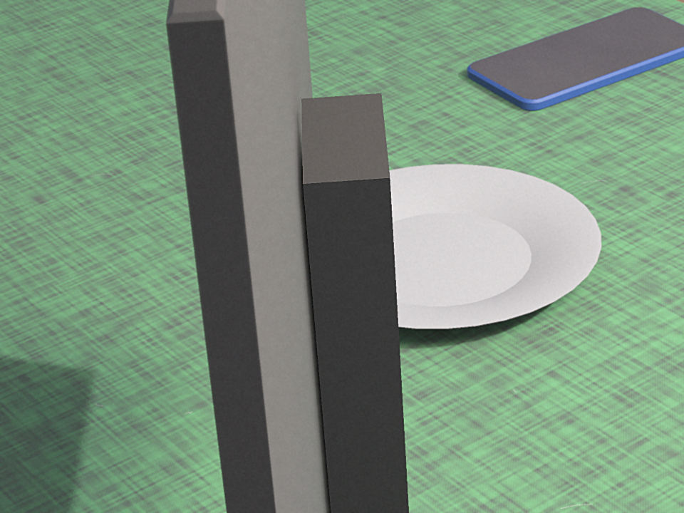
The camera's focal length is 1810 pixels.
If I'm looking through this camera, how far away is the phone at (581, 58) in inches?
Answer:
47 inches
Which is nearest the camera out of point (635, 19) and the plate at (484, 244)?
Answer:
the plate at (484, 244)
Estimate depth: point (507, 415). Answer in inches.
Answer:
35 inches
